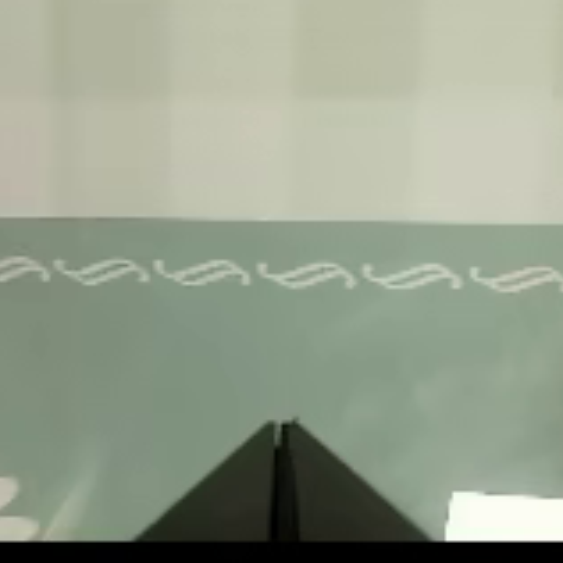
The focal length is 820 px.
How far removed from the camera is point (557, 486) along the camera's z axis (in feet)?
1.03

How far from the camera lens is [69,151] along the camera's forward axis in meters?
0.29

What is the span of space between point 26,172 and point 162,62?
0.210 ft

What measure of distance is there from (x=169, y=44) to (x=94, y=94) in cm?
3.2

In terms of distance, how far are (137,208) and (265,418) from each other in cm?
9.4

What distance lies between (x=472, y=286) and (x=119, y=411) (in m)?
0.14

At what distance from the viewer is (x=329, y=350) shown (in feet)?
1.00

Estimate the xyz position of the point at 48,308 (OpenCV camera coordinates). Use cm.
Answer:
(-8.9, 1.0, 31.0)

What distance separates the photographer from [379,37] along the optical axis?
0.899 feet

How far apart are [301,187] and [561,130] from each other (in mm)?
90

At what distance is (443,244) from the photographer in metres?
0.29

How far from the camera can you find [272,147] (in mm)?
287

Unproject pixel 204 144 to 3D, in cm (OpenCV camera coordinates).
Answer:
(-2.7, -4.9, 28.8)

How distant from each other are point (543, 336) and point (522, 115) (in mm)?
79

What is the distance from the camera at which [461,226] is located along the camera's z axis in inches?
11.37

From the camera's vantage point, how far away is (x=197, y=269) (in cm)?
30.0

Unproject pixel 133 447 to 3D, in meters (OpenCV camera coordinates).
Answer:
(-0.059, 0.066, 0.325)

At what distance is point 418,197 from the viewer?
0.29m
